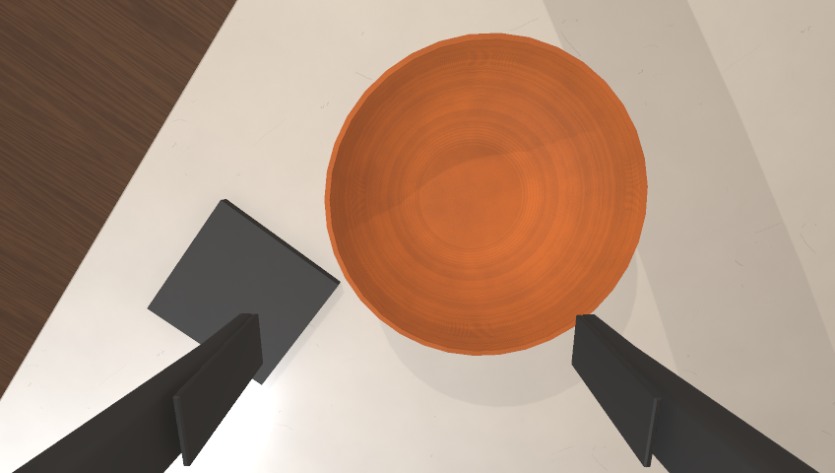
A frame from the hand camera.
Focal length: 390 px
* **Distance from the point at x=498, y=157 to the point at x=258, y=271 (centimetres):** 19.5
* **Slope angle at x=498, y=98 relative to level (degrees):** 46
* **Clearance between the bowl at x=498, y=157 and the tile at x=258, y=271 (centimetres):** 4.4
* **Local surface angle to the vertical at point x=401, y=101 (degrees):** 32
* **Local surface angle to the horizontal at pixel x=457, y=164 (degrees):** 0
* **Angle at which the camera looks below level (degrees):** 79
